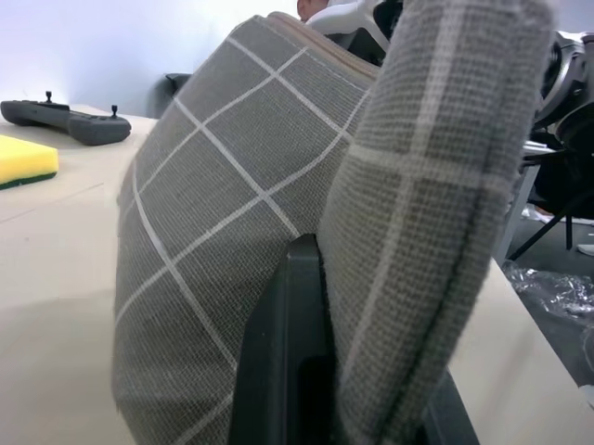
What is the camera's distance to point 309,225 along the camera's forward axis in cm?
10.1

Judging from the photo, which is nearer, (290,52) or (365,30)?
(290,52)

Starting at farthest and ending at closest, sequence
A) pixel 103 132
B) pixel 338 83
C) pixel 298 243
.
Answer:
1. pixel 103 132
2. pixel 338 83
3. pixel 298 243

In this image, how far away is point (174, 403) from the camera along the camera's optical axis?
86 millimetres

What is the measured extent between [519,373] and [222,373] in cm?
20.8

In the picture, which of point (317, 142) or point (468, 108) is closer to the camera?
point (468, 108)

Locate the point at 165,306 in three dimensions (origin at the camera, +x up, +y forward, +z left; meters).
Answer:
(-0.022, 0.098, 0.035)

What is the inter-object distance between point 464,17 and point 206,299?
0.082 metres

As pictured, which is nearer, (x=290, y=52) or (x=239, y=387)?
(x=239, y=387)

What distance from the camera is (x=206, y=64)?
0.155 m

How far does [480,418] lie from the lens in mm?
184

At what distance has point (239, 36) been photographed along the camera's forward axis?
0.484ft

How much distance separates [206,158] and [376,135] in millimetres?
74

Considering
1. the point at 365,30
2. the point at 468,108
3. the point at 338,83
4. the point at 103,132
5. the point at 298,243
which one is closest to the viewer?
the point at 468,108

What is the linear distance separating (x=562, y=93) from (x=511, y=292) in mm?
158

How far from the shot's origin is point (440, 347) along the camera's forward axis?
2.11 inches

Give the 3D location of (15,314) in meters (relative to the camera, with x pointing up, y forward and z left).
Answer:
(-0.053, 0.208, 0.160)

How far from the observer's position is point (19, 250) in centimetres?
26.8

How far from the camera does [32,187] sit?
0.380 m

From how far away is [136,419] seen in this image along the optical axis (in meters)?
0.090

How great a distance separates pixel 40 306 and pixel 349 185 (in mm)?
229

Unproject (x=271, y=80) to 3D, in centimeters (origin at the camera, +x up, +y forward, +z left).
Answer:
(5.0, 12.7, 0.8)
